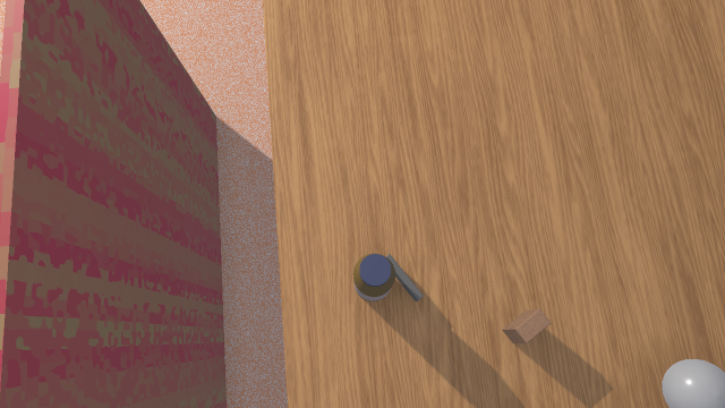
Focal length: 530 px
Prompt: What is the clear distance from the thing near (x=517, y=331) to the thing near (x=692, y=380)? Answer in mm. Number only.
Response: 140

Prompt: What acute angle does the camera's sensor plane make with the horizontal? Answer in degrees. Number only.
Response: 14

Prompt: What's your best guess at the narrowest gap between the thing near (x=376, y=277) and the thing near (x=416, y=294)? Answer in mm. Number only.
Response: 4

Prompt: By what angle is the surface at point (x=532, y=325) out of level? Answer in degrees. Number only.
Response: 1

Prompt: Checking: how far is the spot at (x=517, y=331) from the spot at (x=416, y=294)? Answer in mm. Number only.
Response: 114

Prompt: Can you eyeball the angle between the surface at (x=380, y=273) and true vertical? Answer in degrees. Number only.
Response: 90

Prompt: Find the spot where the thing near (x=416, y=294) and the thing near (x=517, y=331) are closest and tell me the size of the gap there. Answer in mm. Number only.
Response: 99

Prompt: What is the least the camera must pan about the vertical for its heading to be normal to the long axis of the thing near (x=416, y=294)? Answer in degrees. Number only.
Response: 52

